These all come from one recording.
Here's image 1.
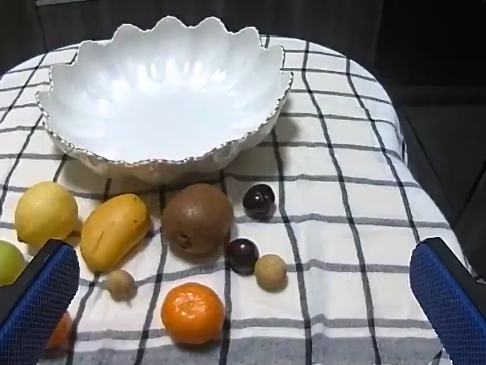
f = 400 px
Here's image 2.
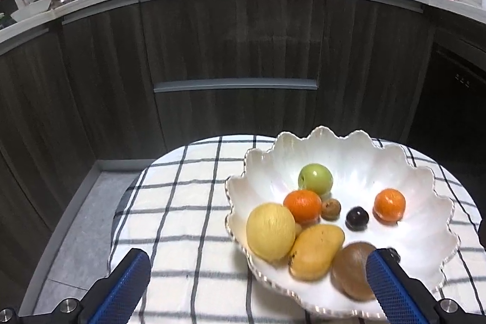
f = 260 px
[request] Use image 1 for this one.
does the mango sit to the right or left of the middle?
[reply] left
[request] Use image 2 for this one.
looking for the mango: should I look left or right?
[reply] right
